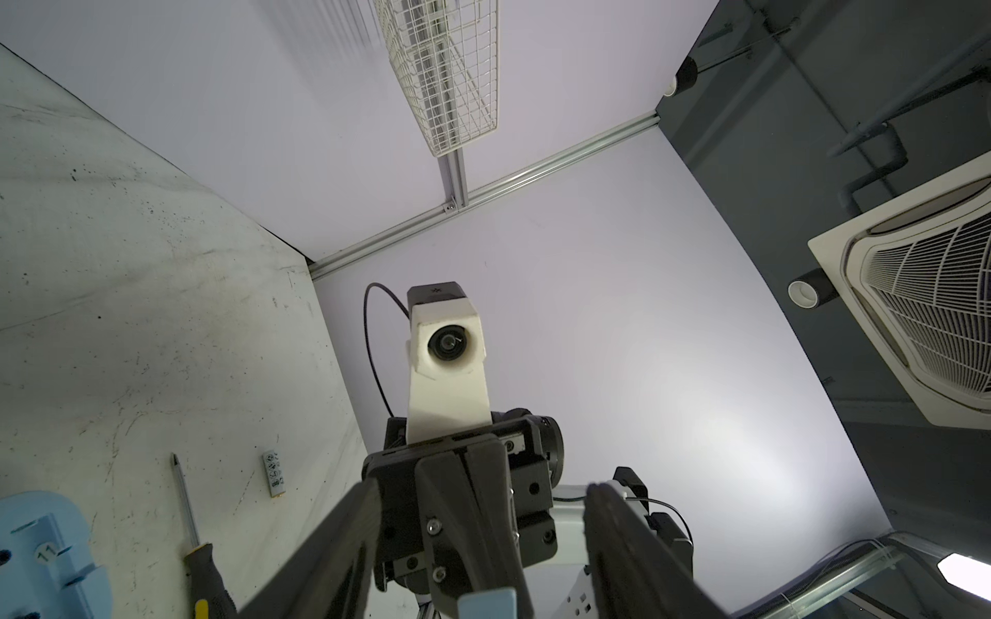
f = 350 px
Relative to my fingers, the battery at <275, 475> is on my left.
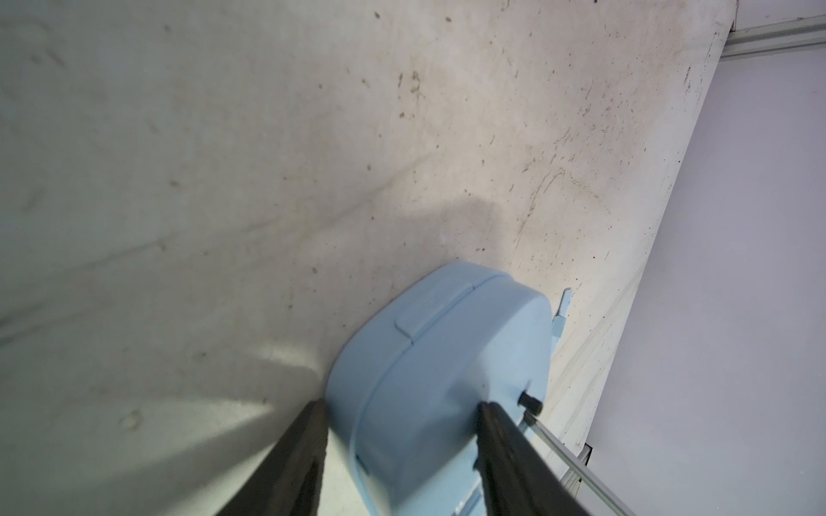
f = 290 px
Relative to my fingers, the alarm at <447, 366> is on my right.
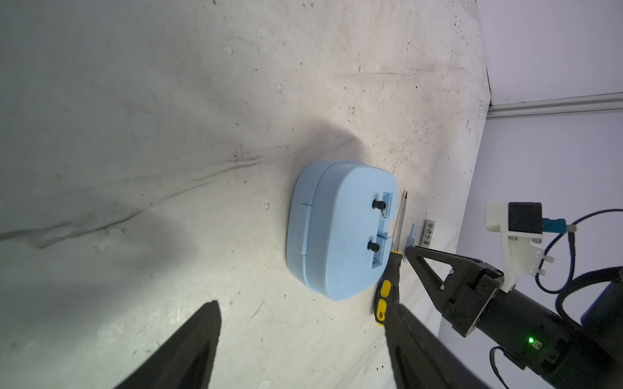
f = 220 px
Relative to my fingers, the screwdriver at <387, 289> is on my right.
